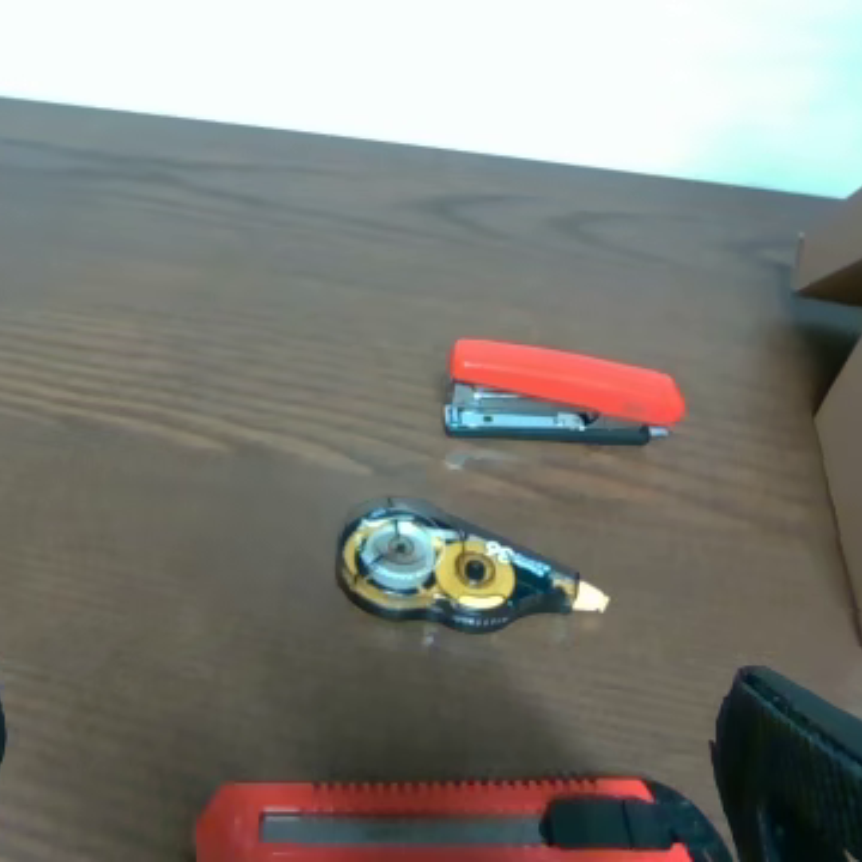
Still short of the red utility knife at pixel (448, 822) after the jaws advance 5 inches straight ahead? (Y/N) N
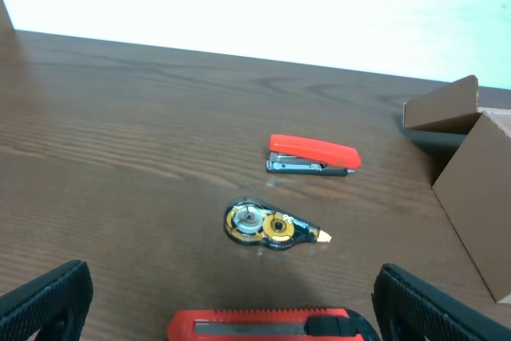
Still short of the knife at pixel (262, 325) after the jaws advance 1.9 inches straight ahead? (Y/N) Y
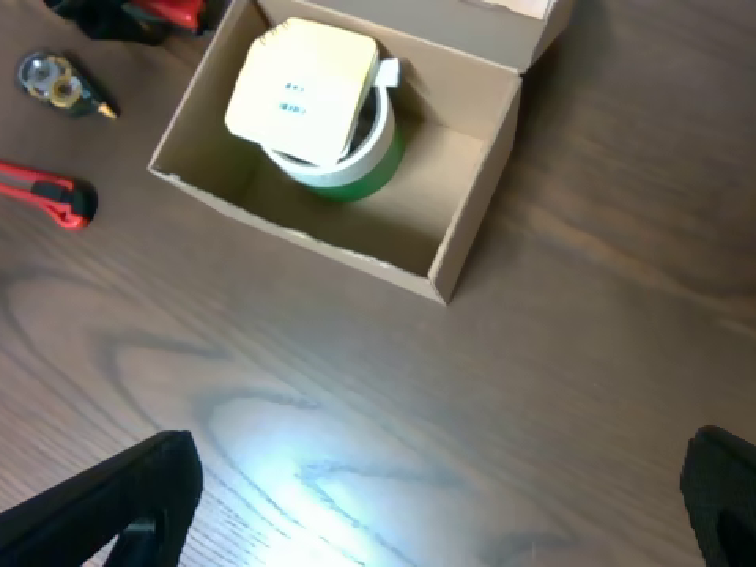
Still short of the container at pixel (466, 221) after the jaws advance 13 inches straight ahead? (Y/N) N
